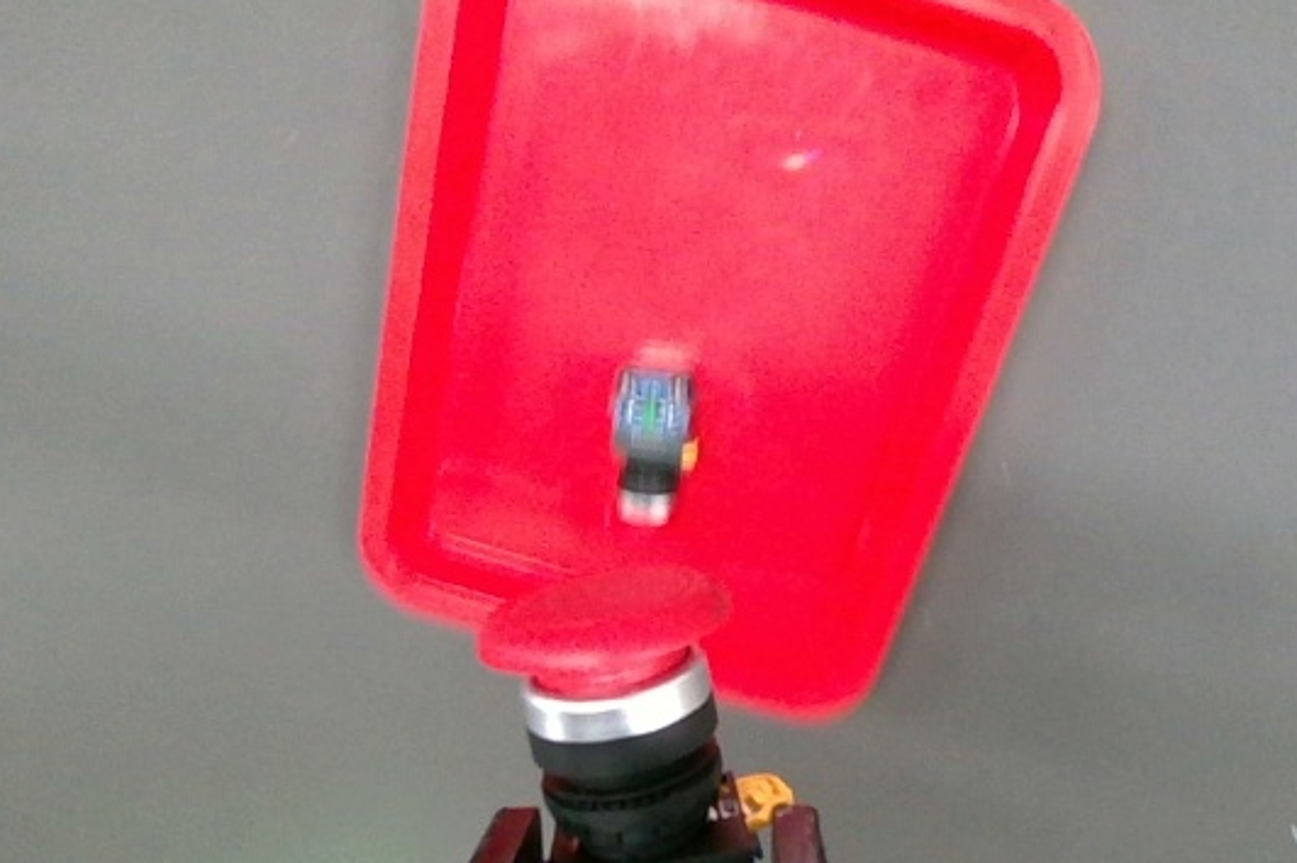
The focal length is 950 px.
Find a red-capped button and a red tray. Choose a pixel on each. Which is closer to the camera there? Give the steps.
Red-capped button: pixel (593, 637), depth ≈ 13.4 cm
Red tray: pixel (776, 174), depth ≈ 40.0 cm
Comparison: 13.4 < 40.0
Answer: red-capped button
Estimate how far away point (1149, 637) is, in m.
0.467
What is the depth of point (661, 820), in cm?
13.7
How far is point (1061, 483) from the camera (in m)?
0.442
